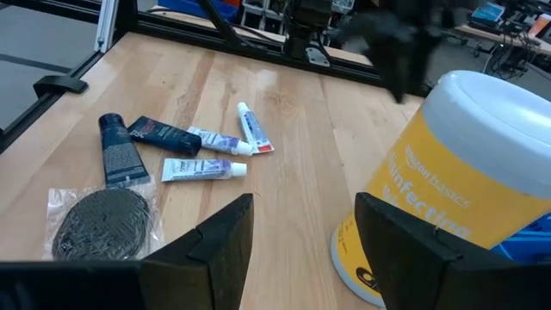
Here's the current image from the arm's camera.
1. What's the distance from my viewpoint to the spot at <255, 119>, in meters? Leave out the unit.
0.436
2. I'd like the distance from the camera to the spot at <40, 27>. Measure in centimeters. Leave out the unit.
203.6
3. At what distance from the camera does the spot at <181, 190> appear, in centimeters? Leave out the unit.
32.8
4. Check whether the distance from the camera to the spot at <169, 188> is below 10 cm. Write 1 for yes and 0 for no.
0
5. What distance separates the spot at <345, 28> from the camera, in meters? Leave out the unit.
0.275
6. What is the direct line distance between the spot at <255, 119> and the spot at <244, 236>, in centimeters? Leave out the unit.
35.9
